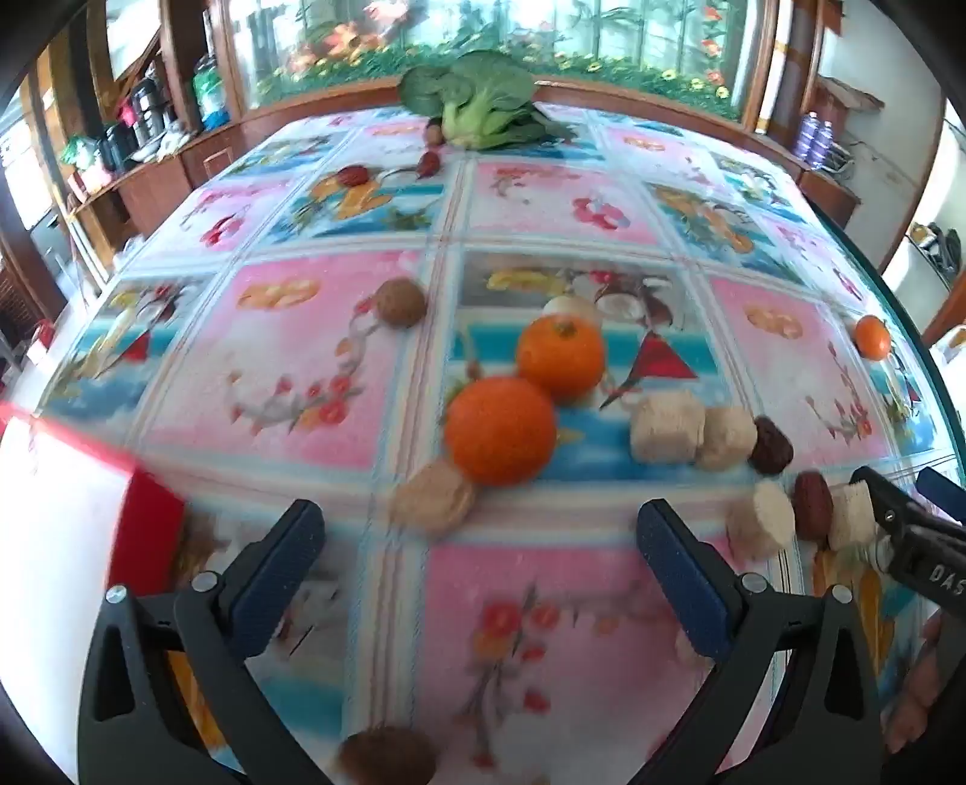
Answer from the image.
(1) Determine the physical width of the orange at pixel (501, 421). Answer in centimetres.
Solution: 3.2 cm
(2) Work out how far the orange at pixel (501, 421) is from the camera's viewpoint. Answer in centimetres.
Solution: 10.2 cm
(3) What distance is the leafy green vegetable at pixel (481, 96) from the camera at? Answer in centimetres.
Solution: 24.8 cm
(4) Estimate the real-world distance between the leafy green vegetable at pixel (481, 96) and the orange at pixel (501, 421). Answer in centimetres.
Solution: 30.8 cm
